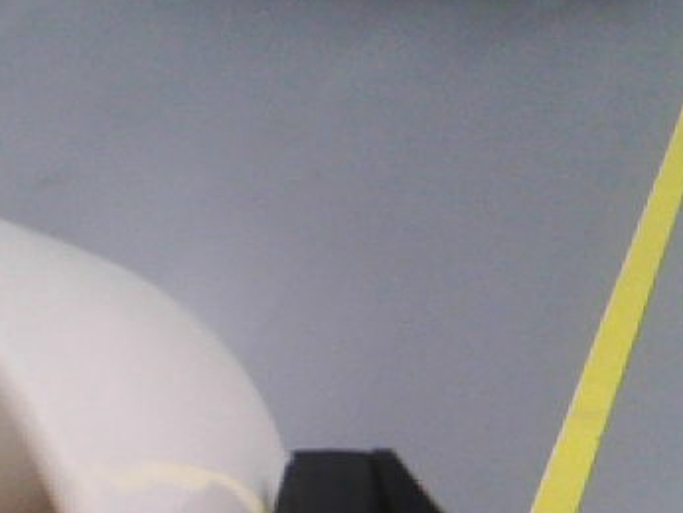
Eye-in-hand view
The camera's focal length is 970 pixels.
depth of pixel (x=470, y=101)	202 cm
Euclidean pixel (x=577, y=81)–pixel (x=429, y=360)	86 cm
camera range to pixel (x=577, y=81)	208 cm
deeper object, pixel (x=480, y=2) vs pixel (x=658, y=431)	pixel (x=480, y=2)
